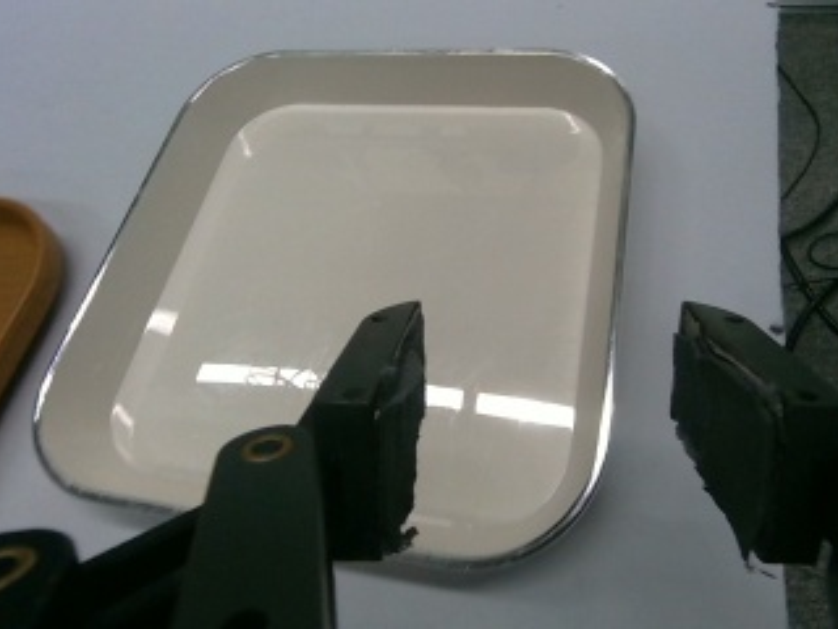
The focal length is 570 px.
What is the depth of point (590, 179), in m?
0.179
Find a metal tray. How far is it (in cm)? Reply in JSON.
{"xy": [394, 224], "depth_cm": 18.1}
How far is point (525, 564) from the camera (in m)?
0.136
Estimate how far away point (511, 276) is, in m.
0.169
